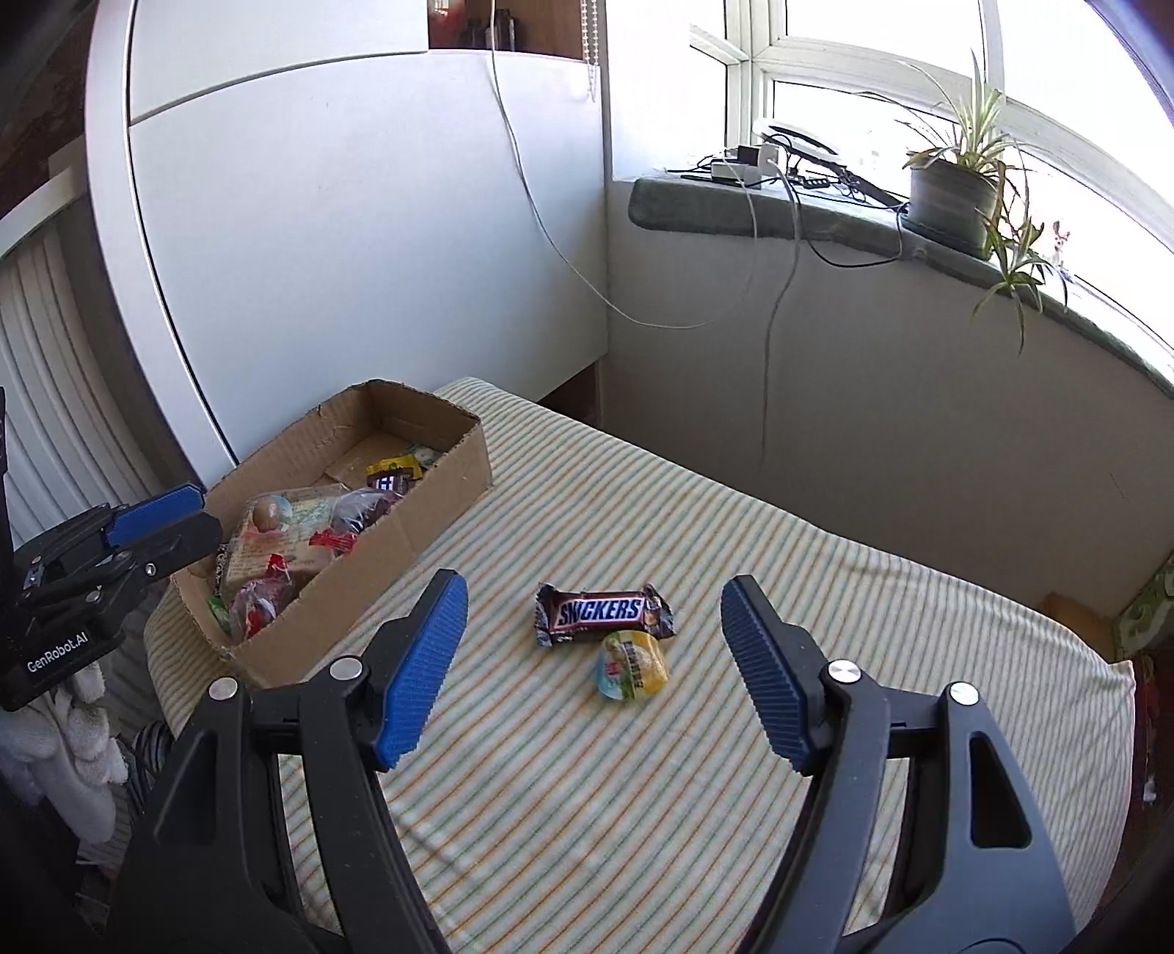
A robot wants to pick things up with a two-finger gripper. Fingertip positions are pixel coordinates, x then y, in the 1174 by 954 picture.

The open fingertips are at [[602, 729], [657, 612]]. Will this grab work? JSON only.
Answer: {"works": false, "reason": "finger_hits_object"}

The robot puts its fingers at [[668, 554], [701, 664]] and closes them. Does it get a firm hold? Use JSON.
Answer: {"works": false, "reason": "misses"}

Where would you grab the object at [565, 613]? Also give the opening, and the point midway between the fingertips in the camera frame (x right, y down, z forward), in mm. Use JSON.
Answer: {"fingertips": [[603, 715], [611, 590]], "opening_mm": 85, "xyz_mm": [10, 110, 251]}

